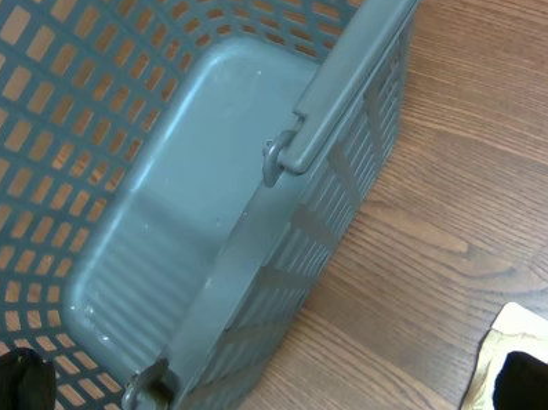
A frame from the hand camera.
Depth reading at the grey plastic basket @ (77, 210)? Roughly 44.9 cm from the viewpoint.
Tell me if the grey plastic basket @ (77, 210) is further right than the fingers. No.
